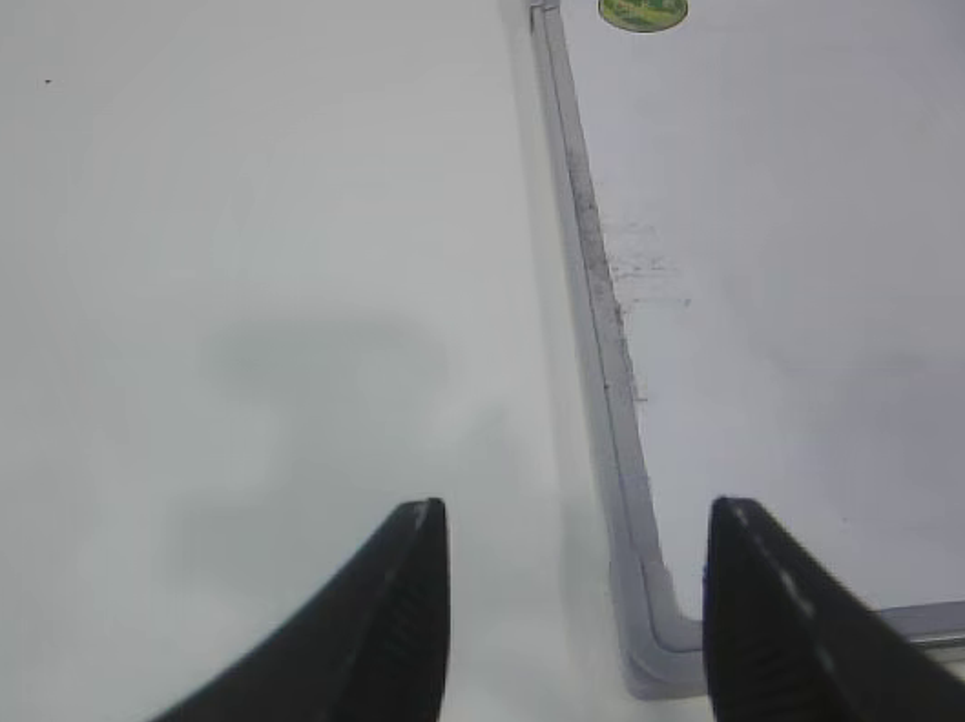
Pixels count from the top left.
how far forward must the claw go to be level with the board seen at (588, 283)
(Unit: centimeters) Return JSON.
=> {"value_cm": 28.1}
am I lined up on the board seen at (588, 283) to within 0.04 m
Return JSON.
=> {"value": false}
